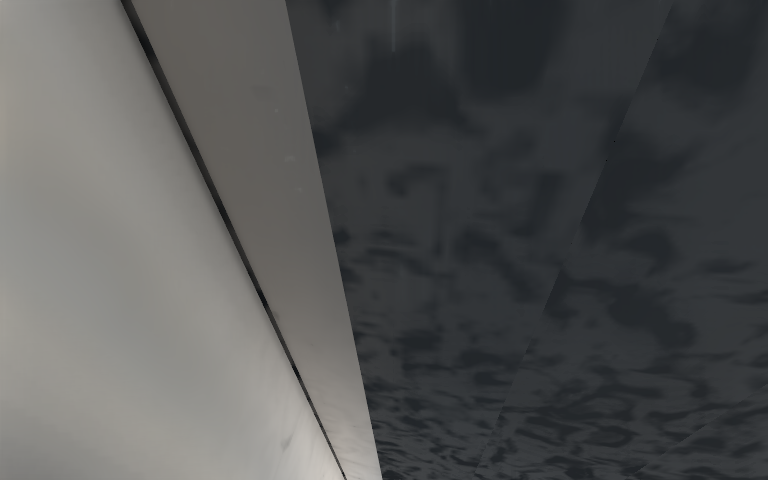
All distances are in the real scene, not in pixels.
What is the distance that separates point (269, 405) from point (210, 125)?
19.3 cm

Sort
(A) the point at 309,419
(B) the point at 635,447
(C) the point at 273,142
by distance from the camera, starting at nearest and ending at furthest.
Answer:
(C) the point at 273,142, (B) the point at 635,447, (A) the point at 309,419

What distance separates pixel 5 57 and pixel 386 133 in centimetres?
10.3

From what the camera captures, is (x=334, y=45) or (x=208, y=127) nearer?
(x=334, y=45)

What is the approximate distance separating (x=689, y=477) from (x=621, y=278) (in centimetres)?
25.7

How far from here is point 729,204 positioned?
0.128 m

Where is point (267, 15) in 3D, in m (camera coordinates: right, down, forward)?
(-0.036, -0.069, 0.113)

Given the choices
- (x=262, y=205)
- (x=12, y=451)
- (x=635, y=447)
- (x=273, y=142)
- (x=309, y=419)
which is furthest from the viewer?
(x=309, y=419)

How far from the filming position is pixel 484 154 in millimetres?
132

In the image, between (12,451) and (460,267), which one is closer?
(12,451)

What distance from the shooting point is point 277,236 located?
7.23 inches

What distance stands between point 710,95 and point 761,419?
8.81 inches

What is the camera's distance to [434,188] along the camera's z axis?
14.6 cm

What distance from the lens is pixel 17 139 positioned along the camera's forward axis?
9.4 cm

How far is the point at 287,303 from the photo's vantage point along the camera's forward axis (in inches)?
8.85

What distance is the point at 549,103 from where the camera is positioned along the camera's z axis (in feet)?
0.380

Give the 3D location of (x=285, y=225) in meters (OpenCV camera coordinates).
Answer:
(-0.047, -0.007, 0.177)

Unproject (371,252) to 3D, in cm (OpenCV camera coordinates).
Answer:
(-0.6, 0.6, 17.9)

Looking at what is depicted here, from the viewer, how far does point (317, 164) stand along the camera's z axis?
0.487ft

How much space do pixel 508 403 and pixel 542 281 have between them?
13.4cm

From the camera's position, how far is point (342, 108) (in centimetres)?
13.0

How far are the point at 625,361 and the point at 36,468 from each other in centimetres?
25.1
